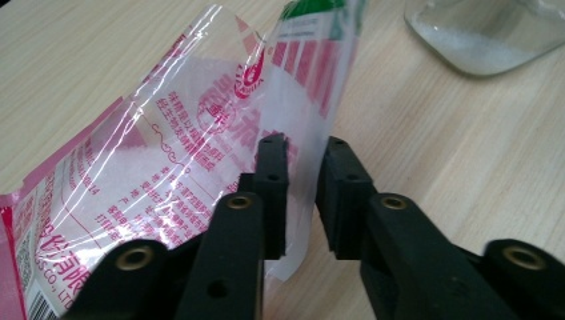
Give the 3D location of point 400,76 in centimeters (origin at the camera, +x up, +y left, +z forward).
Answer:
(4.8, -6.7, 16.4)

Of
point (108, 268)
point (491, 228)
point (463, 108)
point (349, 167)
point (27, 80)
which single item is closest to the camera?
point (108, 268)

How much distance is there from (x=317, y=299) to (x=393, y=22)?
17.1cm

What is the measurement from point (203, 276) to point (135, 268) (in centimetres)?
1.6

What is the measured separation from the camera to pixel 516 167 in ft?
0.421

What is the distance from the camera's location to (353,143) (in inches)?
5.93

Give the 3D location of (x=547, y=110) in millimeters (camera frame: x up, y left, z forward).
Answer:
(24, -126, 137)

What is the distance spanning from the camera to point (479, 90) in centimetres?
14.9

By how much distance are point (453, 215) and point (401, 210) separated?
7.3 cm

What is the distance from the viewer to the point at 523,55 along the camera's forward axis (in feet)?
0.474

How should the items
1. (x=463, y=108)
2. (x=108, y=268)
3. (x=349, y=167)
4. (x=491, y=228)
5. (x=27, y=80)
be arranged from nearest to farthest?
1. (x=108, y=268)
2. (x=349, y=167)
3. (x=491, y=228)
4. (x=463, y=108)
5. (x=27, y=80)

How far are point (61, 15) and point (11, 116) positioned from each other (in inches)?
5.07

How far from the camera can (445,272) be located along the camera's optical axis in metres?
0.051

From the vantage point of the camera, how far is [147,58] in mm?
224

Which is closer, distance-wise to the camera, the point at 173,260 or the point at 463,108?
the point at 173,260

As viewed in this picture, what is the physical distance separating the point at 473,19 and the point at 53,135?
0.280 m

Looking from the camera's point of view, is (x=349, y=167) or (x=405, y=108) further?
(x=405, y=108)

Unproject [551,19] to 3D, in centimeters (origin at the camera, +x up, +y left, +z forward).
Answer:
(7.2, -13.7, 14.7)

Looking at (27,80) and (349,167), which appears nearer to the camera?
(349,167)

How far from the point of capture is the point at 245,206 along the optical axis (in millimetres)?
73

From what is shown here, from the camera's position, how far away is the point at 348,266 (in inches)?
4.92

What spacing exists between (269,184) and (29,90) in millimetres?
269

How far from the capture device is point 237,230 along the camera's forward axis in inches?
2.51
